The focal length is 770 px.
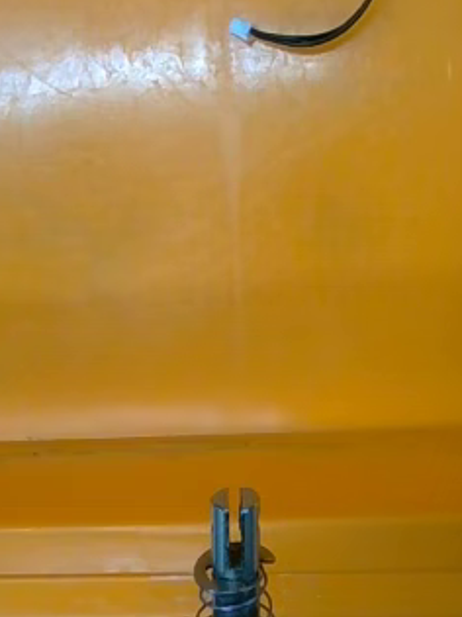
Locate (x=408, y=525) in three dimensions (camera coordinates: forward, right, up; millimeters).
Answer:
(207, 47, -58)

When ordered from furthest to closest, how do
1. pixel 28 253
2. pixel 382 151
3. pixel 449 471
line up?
pixel 28 253, pixel 382 151, pixel 449 471

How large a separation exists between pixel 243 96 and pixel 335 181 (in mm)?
42

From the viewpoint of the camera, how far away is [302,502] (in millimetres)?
222

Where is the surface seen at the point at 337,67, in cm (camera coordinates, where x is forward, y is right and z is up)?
(25.2, 3.5, 8.0)

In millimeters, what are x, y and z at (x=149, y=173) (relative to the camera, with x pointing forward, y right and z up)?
(265, -28, 47)

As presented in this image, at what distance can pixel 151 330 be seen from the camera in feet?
0.895

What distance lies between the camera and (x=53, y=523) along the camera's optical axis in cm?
22.1

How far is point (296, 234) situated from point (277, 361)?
1.76 inches

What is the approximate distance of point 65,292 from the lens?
10.82 inches

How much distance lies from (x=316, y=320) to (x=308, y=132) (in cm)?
6.4

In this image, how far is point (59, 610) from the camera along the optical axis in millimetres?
223

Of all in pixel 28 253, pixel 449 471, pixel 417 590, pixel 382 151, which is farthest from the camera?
pixel 28 253

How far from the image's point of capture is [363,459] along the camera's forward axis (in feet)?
0.814

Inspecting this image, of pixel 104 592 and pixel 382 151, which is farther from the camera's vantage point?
pixel 382 151

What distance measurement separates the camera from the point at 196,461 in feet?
0.844

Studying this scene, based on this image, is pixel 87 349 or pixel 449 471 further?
pixel 87 349

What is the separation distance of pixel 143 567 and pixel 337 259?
116 millimetres

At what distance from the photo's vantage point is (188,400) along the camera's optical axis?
0.900 ft

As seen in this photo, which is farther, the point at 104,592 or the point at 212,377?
the point at 212,377

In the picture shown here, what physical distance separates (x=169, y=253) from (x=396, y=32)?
0.347 feet

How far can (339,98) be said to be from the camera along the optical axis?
25.4cm

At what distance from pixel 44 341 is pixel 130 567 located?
9.4 centimetres
